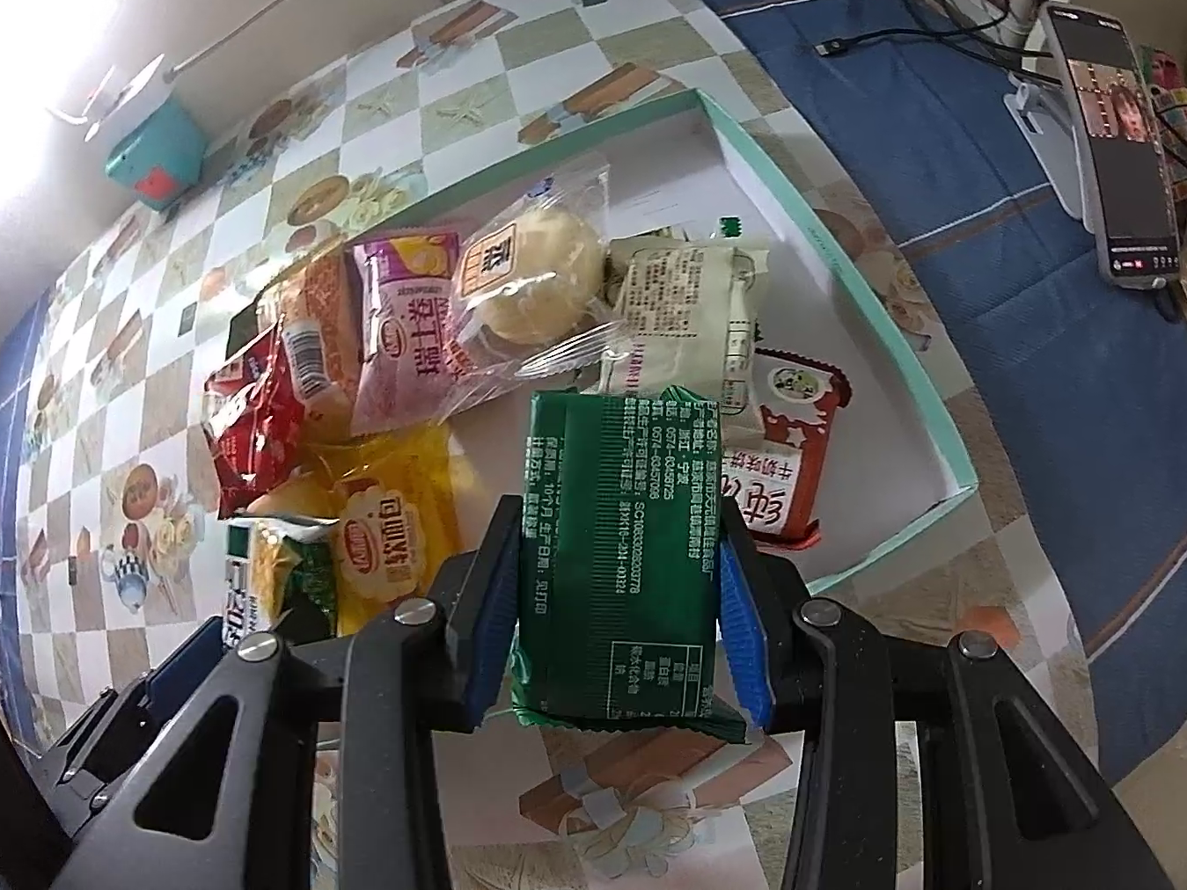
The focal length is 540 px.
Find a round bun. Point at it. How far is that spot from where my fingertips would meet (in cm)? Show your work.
Where the fingertips would meet: at (614, 516), depth ~ 12.9 cm
Round bun: at (554, 281), depth ~ 19.1 cm
Forward = object depth - fingertip depth = 19.1 - 12.9 = 6.2 cm
Right of the fingertips ~ -2.1 cm
Down from the fingertips ~ -6.7 cm
Straight-line distance = sqrt(forward**2 + right**2 + down**2) = sqrt(6.2**2 + (-2.1)**2 + (-6.7)**2) = 9.4 cm
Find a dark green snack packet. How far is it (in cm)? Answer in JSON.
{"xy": [618, 563], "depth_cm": 9.7}
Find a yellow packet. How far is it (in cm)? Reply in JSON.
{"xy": [392, 536], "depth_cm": 17.3}
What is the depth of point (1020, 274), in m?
0.212
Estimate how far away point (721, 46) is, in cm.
30.4
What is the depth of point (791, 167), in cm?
25.7
